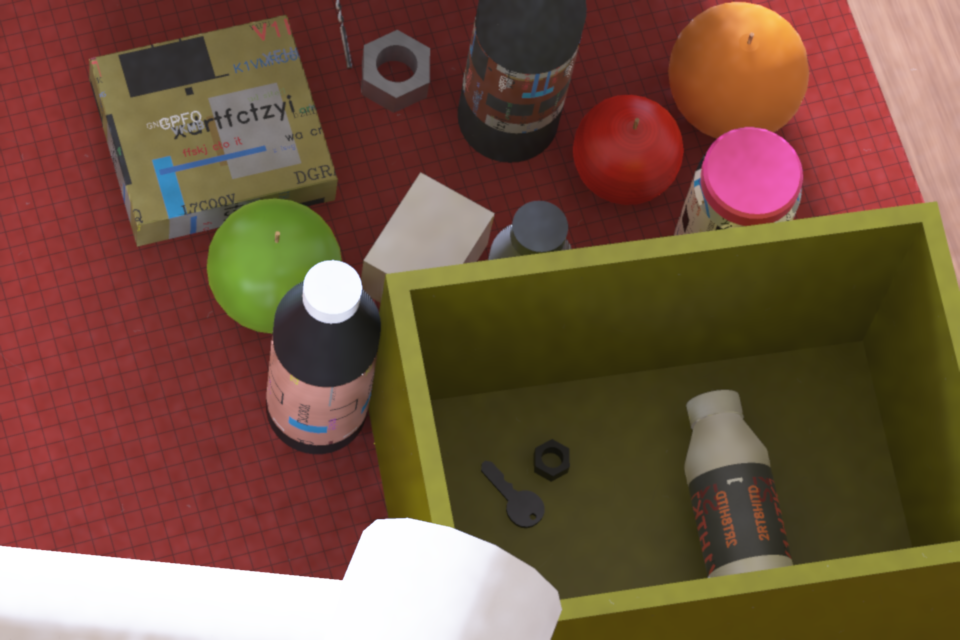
Input: How far would I have to move to get from the nut at column 404, row 54 to the spot at column 573, row 490 in a straight line (feet)?
Output: 0.9 ft.
Input: Is the block at column 427, row 234 at less than 5 ft from the camera? True or false?
Output: False.
Input: What is the depth value of the box at column 211, row 128 (feet)?
Output: 6.6 ft.
Input: Is the spot at column 507, row 531 less than 10 ft away from where the picture was taken? True or false?
Output: True.
Input: Give me the direct distance from the block at column 427, row 234 to the box at column 211, row 128. I need it in feet.
Output: 0.5 ft.
Input: Measure the straight-line distance from the spot at column 482, row 429 to the spot at column 859, row 3. I need it in feet.
Output: 4.2 ft.
Input: how far is the spot at column 743, row 384 from the spot at column 262, row 152 in real life
I need it in feet.
Output: 1.0 ft.
Input: What's the distance from my viewpoint to the nut at column 404, row 54 (feet)?
Output: 6.8 ft.
